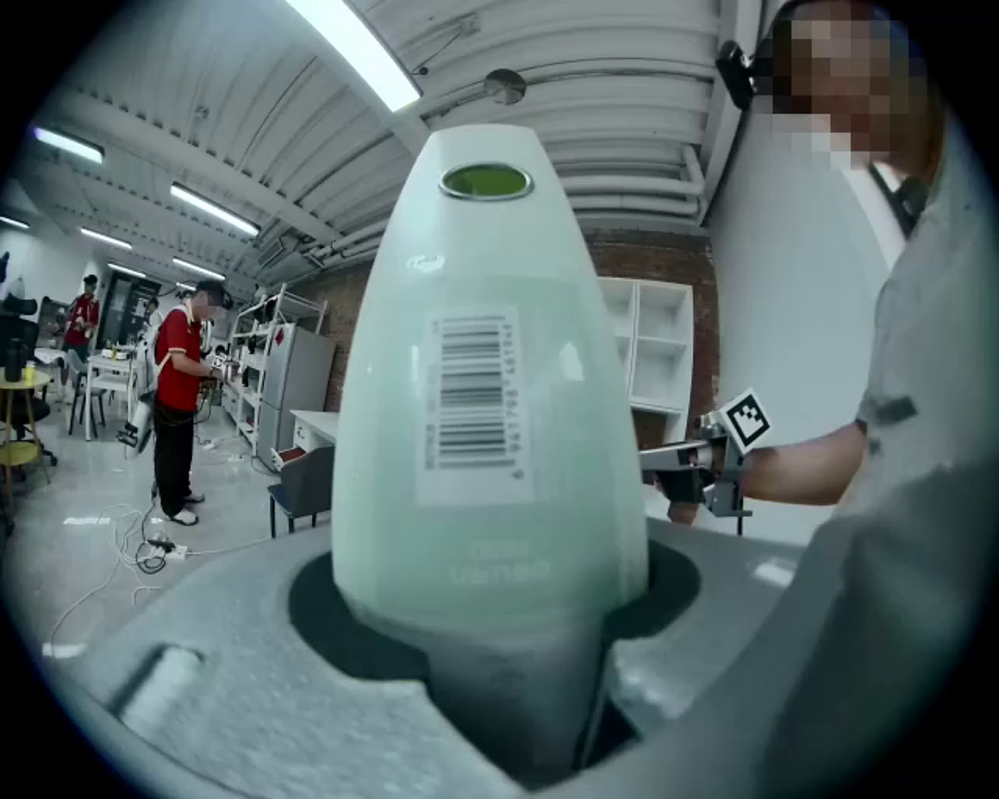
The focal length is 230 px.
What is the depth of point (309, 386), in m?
2.069
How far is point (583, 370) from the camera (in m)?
0.082
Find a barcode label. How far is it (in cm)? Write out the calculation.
Location: (473, 459)
Edges: (423, 410), (523, 404)
Size in pixels = sqrt((523 - 423)^2 + (410 - 404)^2) = 100 px
True size: about 3.3 cm
Distance = focal length * true size / size in pixels = 230 * 3.3 / 100 = 7.6 cm
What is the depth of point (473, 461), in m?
0.070
